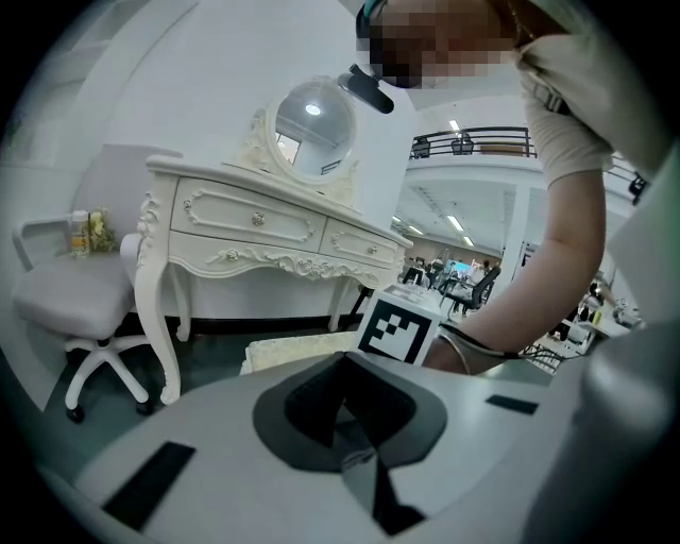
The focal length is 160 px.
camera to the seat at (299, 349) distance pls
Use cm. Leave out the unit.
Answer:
31.4
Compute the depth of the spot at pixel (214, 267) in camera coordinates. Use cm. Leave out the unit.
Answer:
31.8
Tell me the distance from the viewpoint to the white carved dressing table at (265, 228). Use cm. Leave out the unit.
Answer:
37.3
